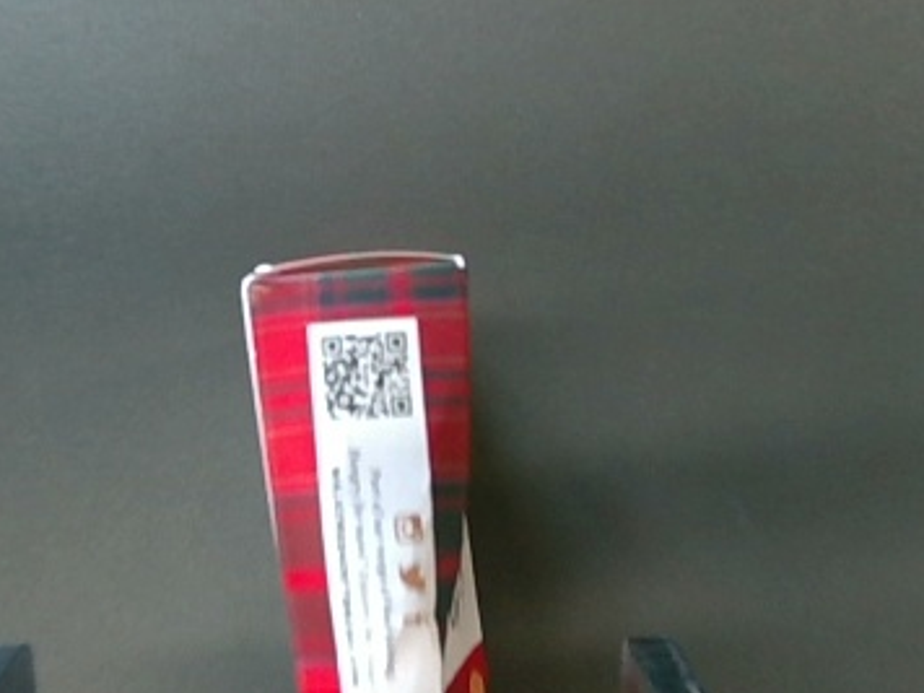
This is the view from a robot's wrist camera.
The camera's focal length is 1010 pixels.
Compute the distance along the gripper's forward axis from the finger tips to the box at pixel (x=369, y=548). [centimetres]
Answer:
1.1
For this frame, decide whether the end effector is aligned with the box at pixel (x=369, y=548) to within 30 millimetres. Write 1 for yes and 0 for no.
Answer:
1
